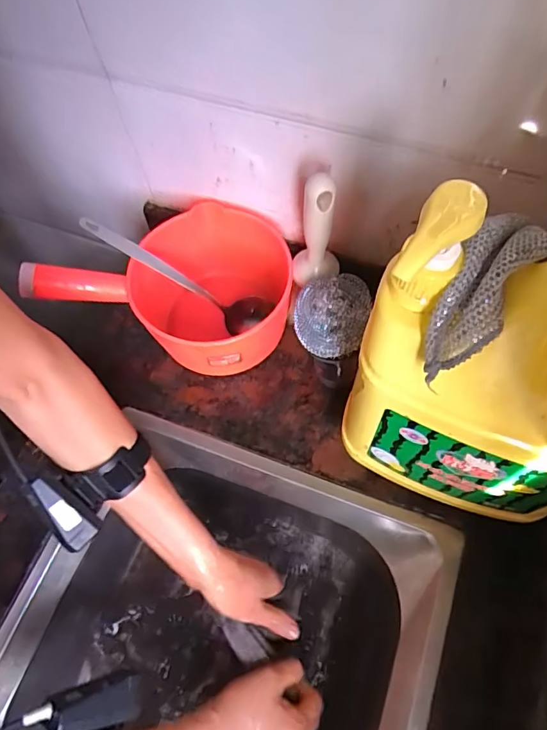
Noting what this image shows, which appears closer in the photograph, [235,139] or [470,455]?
[470,455]

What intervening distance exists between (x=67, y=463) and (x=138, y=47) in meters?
0.365

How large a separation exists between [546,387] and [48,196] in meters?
0.660

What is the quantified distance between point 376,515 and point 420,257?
0.342 m

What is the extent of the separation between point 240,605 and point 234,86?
47.4cm

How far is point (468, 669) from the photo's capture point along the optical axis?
16.58 inches

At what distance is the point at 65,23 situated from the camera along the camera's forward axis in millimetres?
426

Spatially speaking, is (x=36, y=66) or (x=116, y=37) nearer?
(x=116, y=37)

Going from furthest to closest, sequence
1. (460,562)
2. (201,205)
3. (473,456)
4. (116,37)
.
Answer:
(201,205), (460,562), (116,37), (473,456)

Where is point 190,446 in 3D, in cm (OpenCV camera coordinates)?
(-9.3, 9.1, 53.0)

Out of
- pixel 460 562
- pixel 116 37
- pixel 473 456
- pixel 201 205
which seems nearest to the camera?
pixel 473 456

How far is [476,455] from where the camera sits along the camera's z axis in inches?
12.63

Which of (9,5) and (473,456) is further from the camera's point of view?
(9,5)

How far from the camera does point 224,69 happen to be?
386 mm

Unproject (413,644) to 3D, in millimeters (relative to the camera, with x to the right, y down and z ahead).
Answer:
(132, 262, 444)

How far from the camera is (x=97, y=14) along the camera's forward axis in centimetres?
40.8

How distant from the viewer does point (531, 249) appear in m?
0.249

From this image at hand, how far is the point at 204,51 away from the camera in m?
0.381

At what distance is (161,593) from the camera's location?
0.611 m

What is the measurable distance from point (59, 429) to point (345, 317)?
26.9cm

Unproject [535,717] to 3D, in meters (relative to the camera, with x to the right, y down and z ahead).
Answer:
(0.199, 0.267, 0.357)

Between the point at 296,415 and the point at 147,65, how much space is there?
37.1cm

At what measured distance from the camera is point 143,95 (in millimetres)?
459
